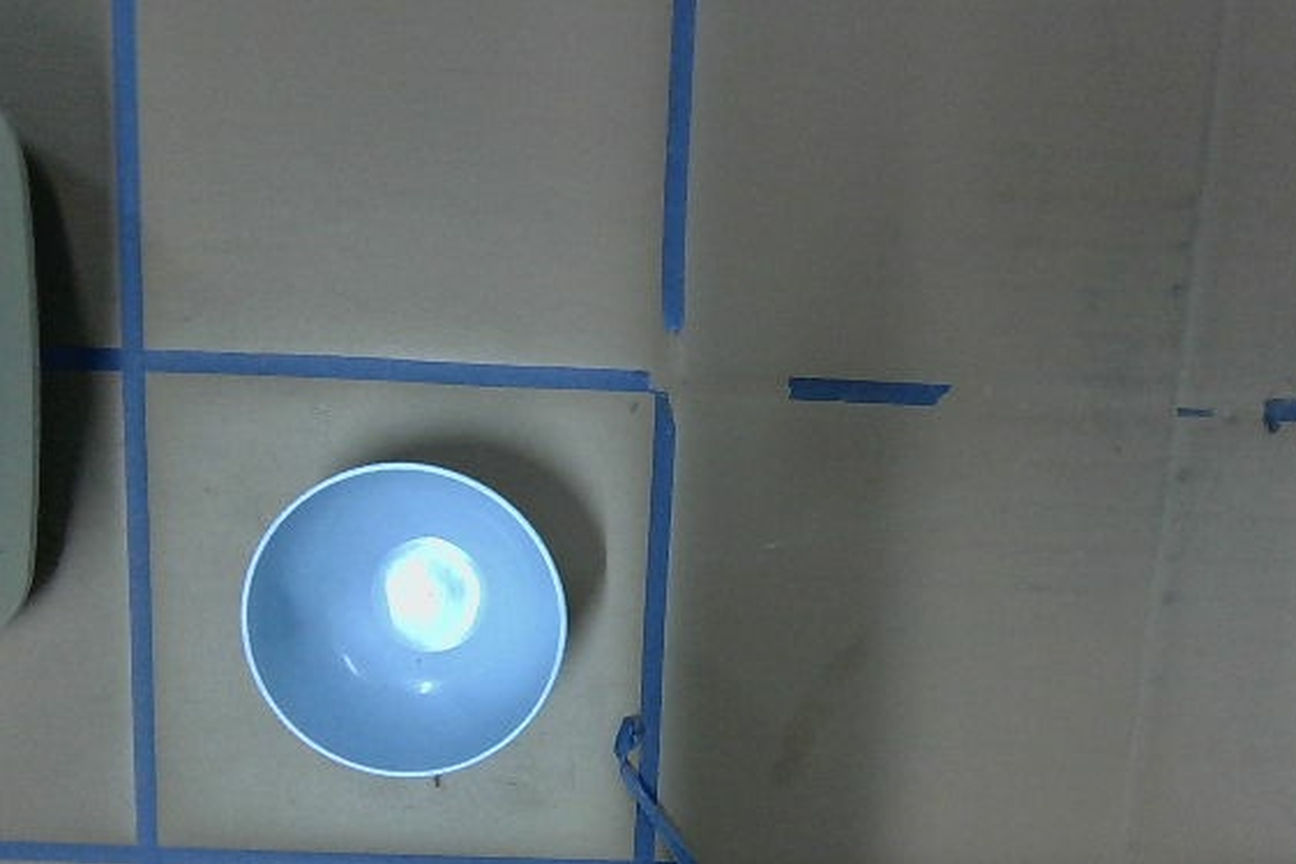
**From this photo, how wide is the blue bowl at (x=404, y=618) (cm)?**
13.6 cm

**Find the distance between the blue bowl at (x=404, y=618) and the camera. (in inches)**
19.5 in

